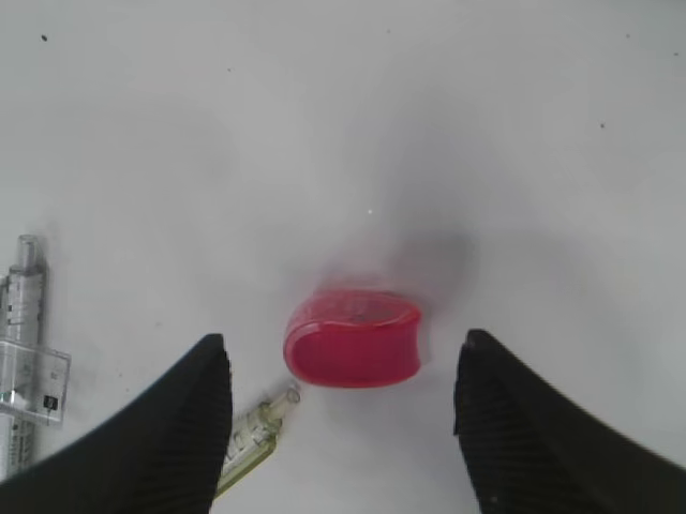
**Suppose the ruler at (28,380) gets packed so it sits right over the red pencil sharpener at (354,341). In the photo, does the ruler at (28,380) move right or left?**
right

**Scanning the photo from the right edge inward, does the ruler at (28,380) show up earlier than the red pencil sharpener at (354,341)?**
no

